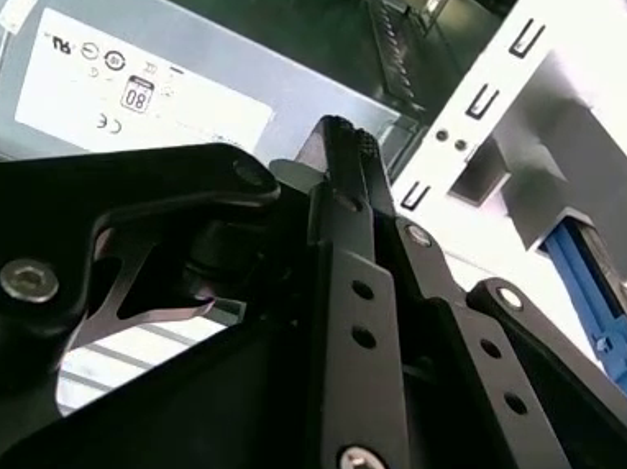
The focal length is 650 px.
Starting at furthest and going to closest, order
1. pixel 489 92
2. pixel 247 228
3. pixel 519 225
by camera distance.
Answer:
pixel 519 225 → pixel 489 92 → pixel 247 228

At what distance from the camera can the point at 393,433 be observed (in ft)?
0.233

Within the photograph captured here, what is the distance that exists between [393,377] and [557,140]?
0.327m

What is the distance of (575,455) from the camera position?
100 mm

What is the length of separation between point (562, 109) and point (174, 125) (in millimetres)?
251

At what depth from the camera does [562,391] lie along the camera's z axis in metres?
0.104

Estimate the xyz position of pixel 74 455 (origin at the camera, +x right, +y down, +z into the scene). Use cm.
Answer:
(-2.3, 2.1, 6.2)

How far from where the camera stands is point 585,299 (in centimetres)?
33.5

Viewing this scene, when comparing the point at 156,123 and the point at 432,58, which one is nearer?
the point at 156,123

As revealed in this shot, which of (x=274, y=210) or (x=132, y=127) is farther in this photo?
(x=132, y=127)

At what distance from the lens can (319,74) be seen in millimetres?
204

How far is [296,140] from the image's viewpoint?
217 mm

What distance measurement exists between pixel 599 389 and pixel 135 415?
0.234ft

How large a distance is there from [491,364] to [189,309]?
4.8cm

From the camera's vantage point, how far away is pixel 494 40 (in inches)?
7.18

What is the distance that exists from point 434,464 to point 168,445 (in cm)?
3.3

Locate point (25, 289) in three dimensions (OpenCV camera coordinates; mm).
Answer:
(-32, 6, 72)

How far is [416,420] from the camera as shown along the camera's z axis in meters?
0.087

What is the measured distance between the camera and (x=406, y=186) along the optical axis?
0.690 feet

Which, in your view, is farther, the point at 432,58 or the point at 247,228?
the point at 432,58

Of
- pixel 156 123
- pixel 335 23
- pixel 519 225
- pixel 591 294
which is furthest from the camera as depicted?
pixel 519 225

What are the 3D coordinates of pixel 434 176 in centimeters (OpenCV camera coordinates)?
(3.8, -1.9, 20.8)

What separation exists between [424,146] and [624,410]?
0.117 m
